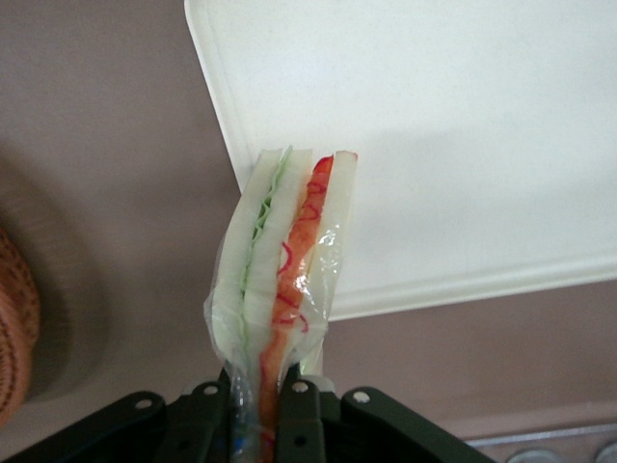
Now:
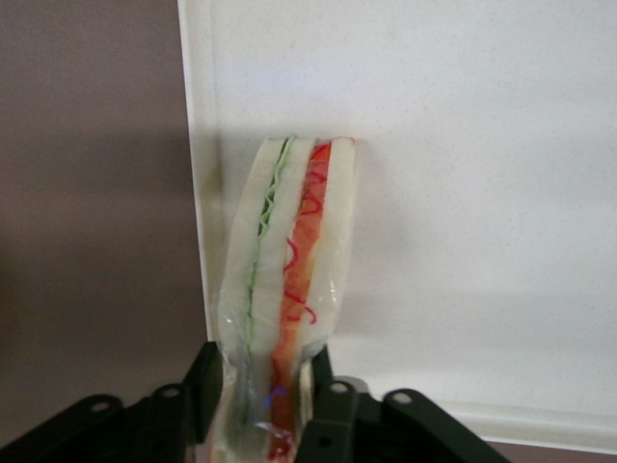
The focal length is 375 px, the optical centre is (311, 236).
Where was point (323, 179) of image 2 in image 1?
moved
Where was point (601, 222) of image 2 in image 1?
[534, 98]
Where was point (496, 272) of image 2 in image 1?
[466, 160]
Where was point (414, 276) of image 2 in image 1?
[405, 180]
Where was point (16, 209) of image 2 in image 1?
[105, 210]
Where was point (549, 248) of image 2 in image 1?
[501, 129]
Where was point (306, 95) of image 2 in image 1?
[289, 65]
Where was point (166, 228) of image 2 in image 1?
[213, 194]
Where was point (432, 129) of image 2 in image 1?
[386, 64]
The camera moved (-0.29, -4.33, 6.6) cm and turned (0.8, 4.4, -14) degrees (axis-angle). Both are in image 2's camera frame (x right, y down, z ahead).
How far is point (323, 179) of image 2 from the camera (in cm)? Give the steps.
In image 1: it moved, so can't triangulate
Depth ~ 17.0 cm
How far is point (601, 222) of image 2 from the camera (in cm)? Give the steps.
In image 1: (534, 98)
Lens distortion: small
With the camera's turn undone = (534, 98) rotated by (-0.8, -4.4, 14) degrees = (520, 162)
Parallax in x = 520 - 601 = -81 px
Pixels from centre = 520 - 311 = 209 px
Depth = (focal length * move right - pixels from centre * move ahead) / parallax = (375 * (-0.29) - 209 * 6.6) / (-81) = (-108.75 - 1379.4) / (-81) = -1488.15 / (-81) = 18.4 cm
